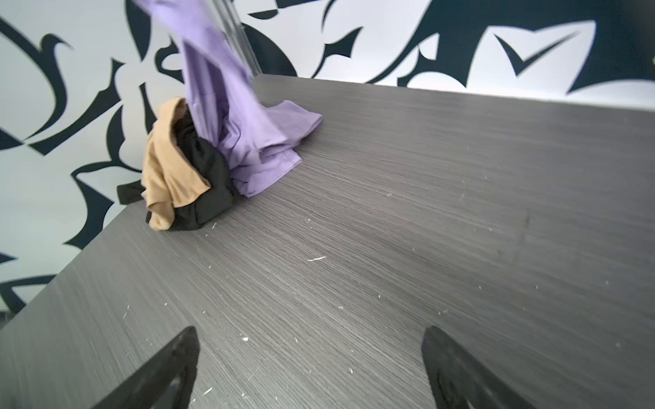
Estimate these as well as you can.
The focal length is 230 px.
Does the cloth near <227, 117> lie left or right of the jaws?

Left

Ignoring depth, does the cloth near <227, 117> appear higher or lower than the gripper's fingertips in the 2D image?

Higher

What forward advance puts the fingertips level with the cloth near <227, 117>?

31.5 centimetres

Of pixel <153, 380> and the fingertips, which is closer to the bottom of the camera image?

Pixel <153, 380>

